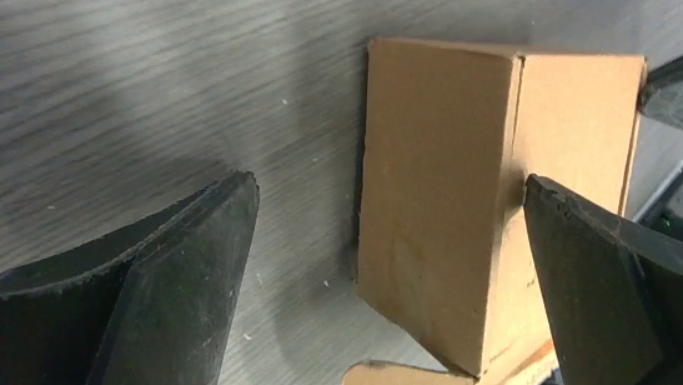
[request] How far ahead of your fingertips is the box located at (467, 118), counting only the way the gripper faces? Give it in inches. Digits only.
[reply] 0.4
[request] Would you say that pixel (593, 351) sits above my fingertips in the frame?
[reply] no
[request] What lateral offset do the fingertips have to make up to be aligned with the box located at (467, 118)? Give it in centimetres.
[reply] right 2.3
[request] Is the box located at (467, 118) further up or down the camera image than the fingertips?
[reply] up
